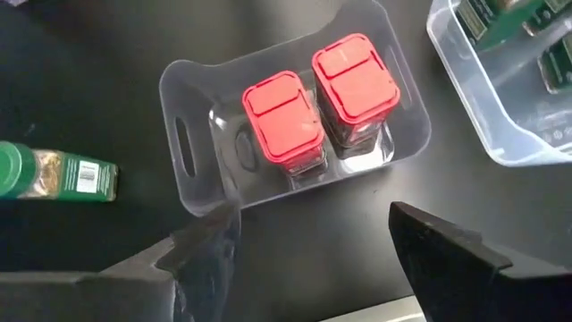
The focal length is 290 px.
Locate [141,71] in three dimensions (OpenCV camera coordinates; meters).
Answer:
(-0.184, -0.116, 0.361)

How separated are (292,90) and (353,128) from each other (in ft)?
0.183

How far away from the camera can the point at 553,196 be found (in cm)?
26.8

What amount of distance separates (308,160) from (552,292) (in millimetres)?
208

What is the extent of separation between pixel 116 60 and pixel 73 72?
0.062 metres

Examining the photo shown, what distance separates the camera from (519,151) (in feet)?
0.775

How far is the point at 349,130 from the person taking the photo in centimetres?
23.5

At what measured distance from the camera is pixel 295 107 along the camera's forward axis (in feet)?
0.738

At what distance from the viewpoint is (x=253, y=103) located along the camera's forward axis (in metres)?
0.229

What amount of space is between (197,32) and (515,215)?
0.399 m

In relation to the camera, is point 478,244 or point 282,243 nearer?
point 478,244

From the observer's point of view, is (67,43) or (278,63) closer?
(278,63)

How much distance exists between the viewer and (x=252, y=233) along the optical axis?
30.3 cm

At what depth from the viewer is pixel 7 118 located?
1.239ft

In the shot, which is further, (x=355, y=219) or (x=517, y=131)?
(x=355, y=219)

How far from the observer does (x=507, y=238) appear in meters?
0.267

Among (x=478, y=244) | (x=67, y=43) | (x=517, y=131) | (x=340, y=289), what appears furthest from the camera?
(x=67, y=43)

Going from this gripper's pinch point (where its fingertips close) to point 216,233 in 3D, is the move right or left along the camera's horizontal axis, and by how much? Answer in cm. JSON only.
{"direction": "left", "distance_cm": 3.0}

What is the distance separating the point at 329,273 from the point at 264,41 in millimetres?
267

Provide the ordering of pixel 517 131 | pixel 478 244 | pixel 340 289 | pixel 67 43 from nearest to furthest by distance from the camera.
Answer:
pixel 478 244
pixel 517 131
pixel 340 289
pixel 67 43

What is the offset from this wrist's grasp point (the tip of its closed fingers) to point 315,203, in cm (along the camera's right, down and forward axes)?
(1.6, 2.2, 19.0)

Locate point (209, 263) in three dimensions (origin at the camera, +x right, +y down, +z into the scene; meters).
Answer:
(-0.021, 0.026, 0.075)

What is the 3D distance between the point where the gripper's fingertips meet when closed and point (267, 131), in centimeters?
12.6

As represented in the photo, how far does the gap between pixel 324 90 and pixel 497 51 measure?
20.3 cm

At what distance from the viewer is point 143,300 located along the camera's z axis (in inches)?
1.85

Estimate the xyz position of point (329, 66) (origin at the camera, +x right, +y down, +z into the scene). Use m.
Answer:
(0.031, -0.075, 0.226)

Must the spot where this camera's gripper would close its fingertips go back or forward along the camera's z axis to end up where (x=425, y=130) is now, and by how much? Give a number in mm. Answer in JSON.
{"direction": "forward", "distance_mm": 106}
